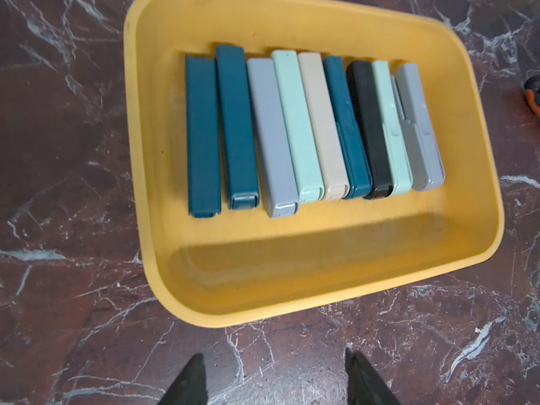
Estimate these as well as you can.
<question>Where's the yellow tray at x=234, y=267 relative to the claw, left or right?</question>
<answer>left</answer>
<question>How far does the TCP still need to travel forward to reach the level of the yellow tray at x=234, y=267? Use cm. Roughly is fine.</question>
<answer>15</answer>
